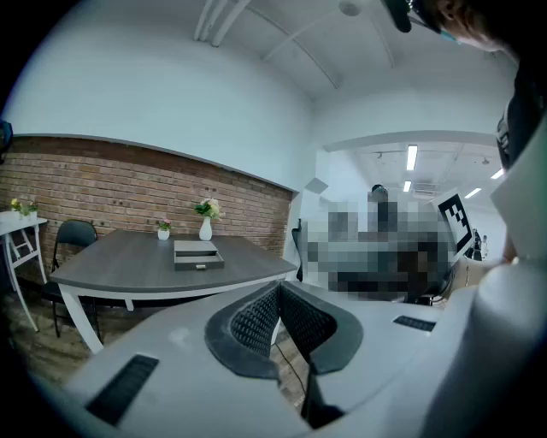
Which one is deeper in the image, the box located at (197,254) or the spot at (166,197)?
The spot at (166,197).
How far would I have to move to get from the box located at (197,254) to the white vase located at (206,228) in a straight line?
0.391 m.
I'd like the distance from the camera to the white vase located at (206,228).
0.981 m.
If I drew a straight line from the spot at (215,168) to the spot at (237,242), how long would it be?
0.723 m.
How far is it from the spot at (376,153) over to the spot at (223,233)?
4.008 m.
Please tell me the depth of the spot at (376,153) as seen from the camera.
2.715 m.
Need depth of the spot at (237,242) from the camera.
1.109 m.
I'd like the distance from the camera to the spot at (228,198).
1.249 m.
